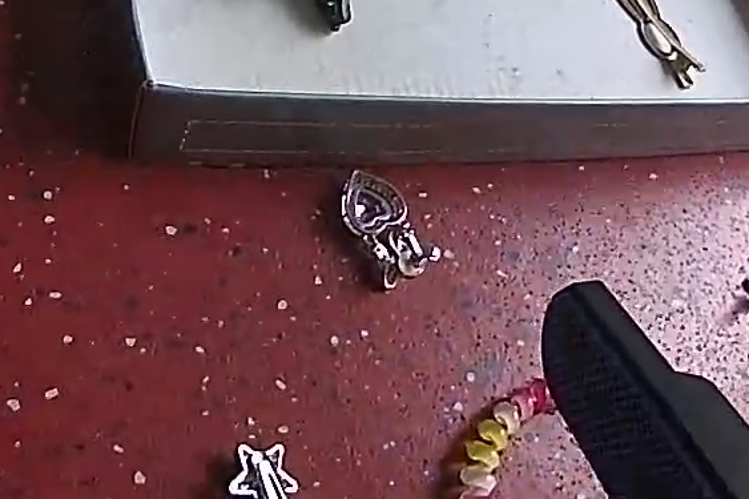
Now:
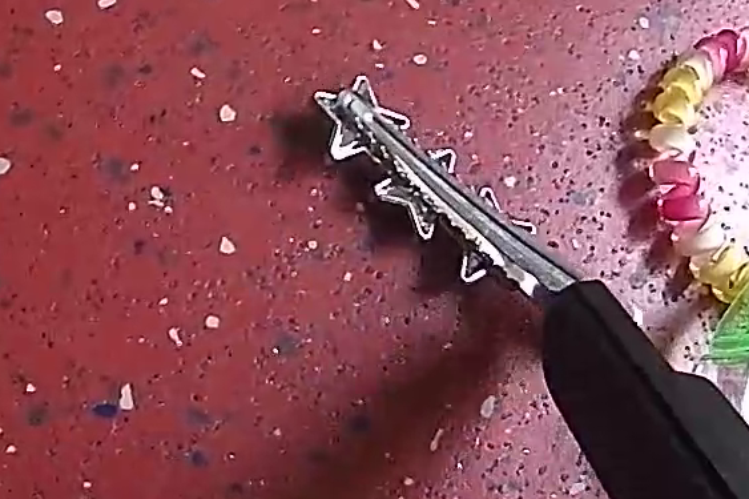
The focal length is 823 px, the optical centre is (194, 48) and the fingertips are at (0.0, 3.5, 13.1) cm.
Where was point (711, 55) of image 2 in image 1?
[520, 405]
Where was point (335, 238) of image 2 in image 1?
out of view
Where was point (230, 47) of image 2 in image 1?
[141, 427]
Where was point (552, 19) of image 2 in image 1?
[392, 386]
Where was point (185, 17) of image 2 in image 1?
[108, 405]
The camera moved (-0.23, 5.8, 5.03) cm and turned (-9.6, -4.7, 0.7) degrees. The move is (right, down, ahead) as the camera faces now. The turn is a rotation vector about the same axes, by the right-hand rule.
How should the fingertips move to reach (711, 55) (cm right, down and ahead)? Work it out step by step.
Same point in image 1: (520, 405)
Lens distortion: too large to triangulate
Depth by eye ≈ 14.1 cm
Right of the camera ≈ 10.3 cm
Down from the camera ≈ 0.1 cm
From the fingertips = (right, down, depth) - fingertips = (10.3, 0.1, 14.1) - (0.0, 3.5, 13.1) = (10.3, -3.4, 1.0) cm
Would the fingertips close on that exact spot? no
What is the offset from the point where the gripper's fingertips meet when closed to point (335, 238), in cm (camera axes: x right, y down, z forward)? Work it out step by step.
Same point in image 1: out of view, so can't triangulate
Depth by eye ≈ 12.6 cm
Right of the camera = (x - centre x) * depth / focal length = (335 - 194) * 12.6 / 823 = 2.2 cm
Down from the camera = (y - centre y) * depth / focal length = (238 - 48) * 12.6 / 823 = 2.9 cm
From the fingertips = (right, down, depth) - fingertips = (2.2, 2.9, 12.6) - (0.0, 3.5, 13.1) = (2.2, -0.6, -0.5) cm
Would the fingertips close on that exact spot? maybe
